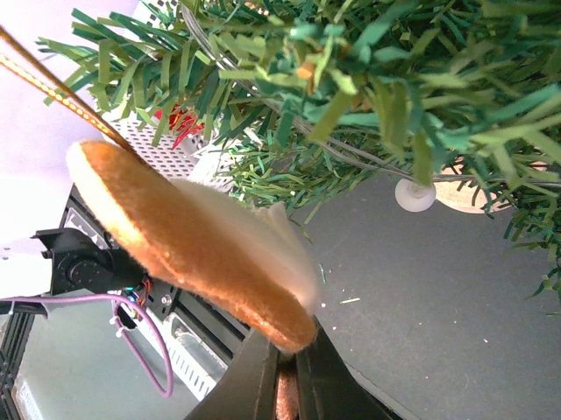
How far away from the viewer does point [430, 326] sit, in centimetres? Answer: 30.6 cm, roughly.
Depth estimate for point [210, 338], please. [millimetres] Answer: About 455 mm from the camera.
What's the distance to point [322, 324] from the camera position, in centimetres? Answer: About 36.7 cm from the camera.
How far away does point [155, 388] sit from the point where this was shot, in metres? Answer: I'd say 0.505 m.
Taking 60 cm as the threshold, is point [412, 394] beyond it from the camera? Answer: No.
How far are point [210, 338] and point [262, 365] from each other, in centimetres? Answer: It's about 42.4 cm.
